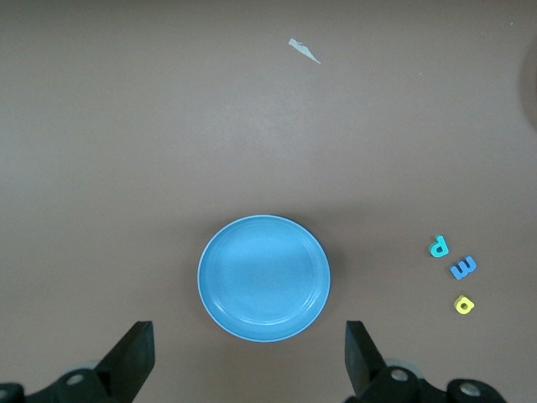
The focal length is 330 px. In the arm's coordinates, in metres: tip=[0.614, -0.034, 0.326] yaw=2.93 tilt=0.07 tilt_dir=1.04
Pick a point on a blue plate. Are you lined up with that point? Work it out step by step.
Blue plate: at (264, 279)
Where the gripper would land: (268, 214)
Gap right in the picture: about -0.009 m
Gap up in the picture: about -0.104 m
Picture right, in the arm's axes = (cos(yaw), sin(yaw)) = (cos(2.93), sin(2.93)) = (-0.978, 0.210)
Picture up, in the arm's axes = (-sin(yaw), cos(yaw)) = (-0.210, -0.978)
Move = gap right * picture right + gap up * picture up = -0.009 * (-0.978, 0.210) + (-0.104) * (-0.210, -0.978) = (0.031, 0.100) m
Goal = tip + move = (0.614, -0.034) + (0.031, 0.100) = (0.645, 0.066) m
Distance to move = sqrt(0.031^2 + 0.100^2) = 0.105 m
Lined up (within 0.02 m)? 0.105 >= 0.02, so no
